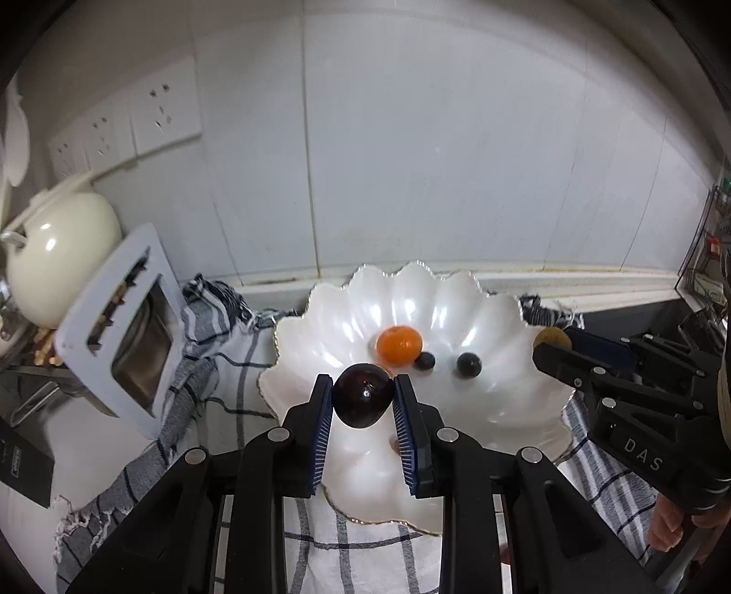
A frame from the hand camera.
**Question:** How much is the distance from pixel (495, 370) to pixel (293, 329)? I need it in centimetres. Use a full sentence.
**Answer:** Measured in 3D, the distance from pixel (495, 370) to pixel (293, 329) is 22.0 centimetres.

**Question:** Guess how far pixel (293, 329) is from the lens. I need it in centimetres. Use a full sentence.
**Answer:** Pixel (293, 329) is at a depth of 26.0 centimetres.

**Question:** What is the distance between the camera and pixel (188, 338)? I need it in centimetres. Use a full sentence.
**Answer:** Relative to the camera, pixel (188, 338) sits at a depth of 28.4 centimetres.

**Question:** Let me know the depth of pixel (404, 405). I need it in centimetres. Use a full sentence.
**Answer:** In camera coordinates, pixel (404, 405) has a depth of 9.8 centimetres.

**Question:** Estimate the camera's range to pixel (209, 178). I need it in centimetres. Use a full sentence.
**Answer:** From where the picture was taken, pixel (209, 178) is about 24.2 centimetres away.

